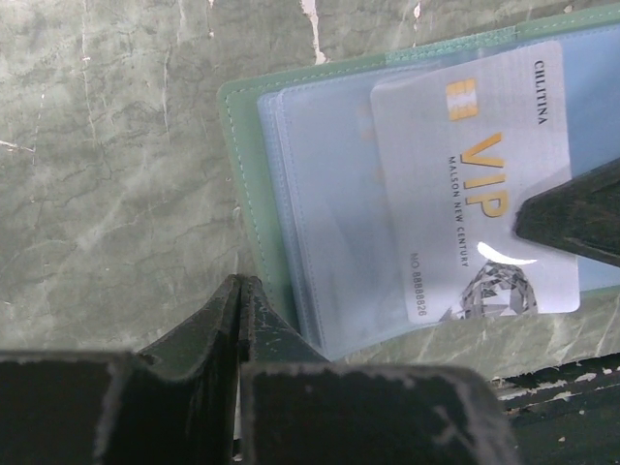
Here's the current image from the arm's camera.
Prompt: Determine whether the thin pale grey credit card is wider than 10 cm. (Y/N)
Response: N

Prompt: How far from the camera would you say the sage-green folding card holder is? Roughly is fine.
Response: Around 14 cm

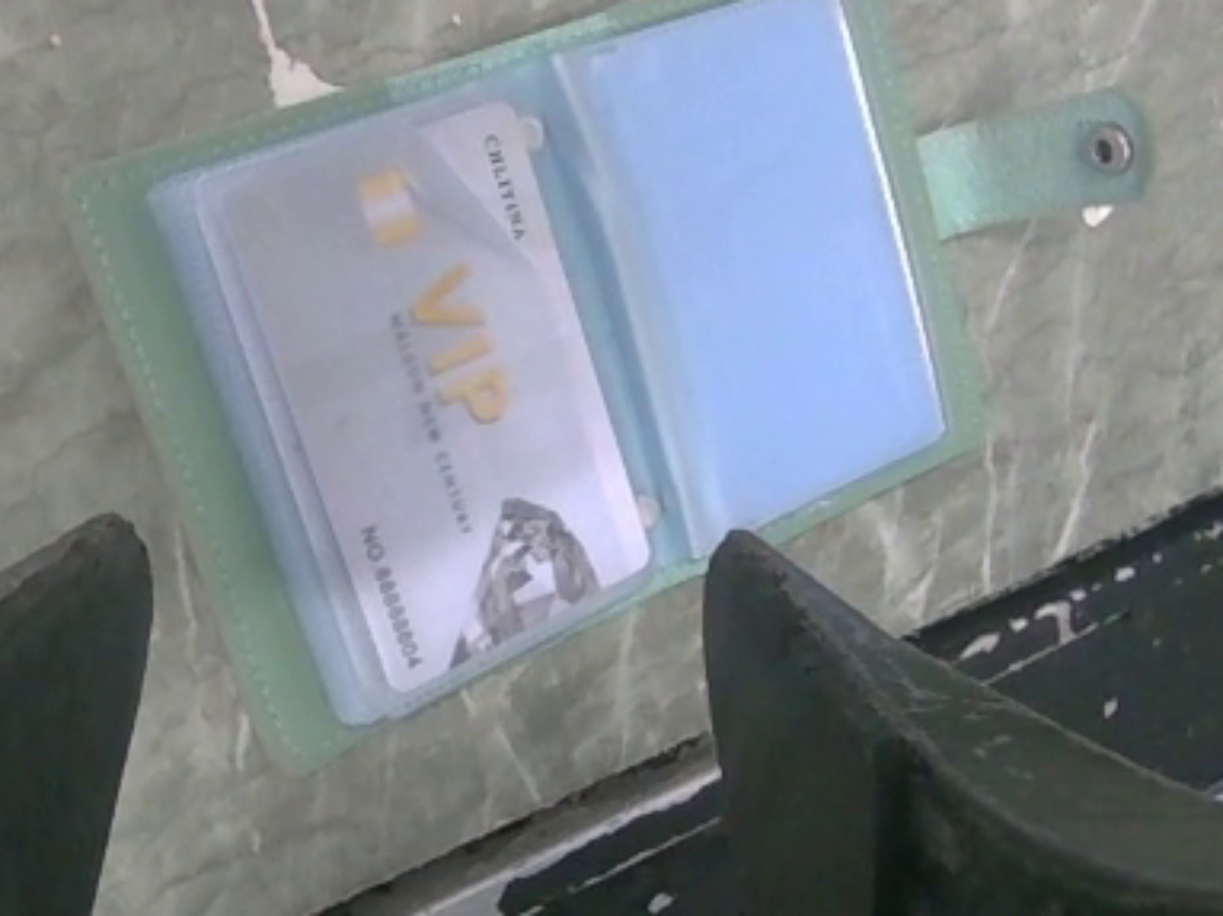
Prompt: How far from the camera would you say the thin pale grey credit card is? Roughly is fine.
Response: Around 22 cm

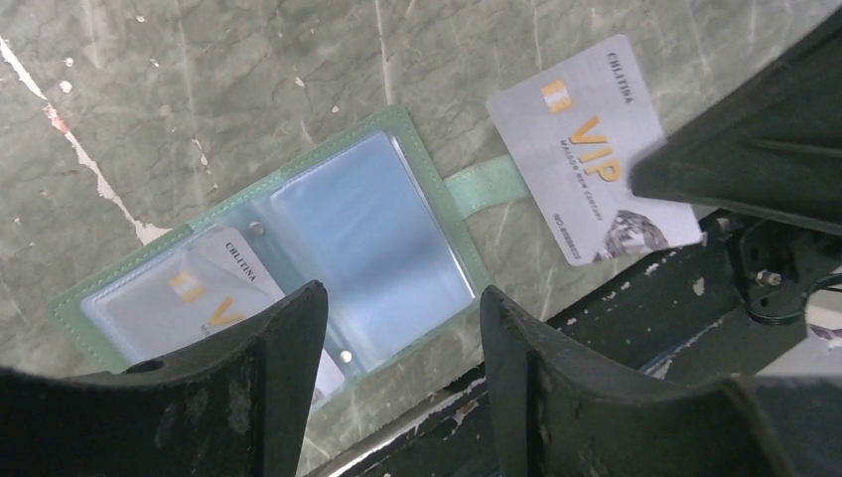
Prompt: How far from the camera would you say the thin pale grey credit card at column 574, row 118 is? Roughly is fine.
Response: Around 16 cm

